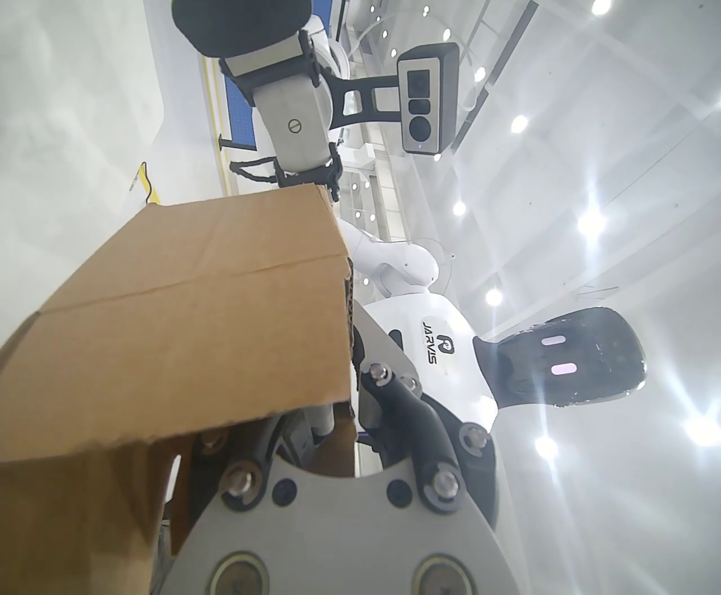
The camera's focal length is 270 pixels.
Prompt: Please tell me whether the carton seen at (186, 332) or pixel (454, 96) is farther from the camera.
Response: pixel (454, 96)

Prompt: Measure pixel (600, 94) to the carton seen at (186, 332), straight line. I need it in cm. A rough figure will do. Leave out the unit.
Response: 490

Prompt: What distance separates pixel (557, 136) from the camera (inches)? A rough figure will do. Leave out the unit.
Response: 136

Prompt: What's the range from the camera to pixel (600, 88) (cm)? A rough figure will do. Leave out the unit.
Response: 288

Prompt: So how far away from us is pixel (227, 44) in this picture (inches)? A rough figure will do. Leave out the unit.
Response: 5

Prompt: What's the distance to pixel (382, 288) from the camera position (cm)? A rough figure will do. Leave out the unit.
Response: 65

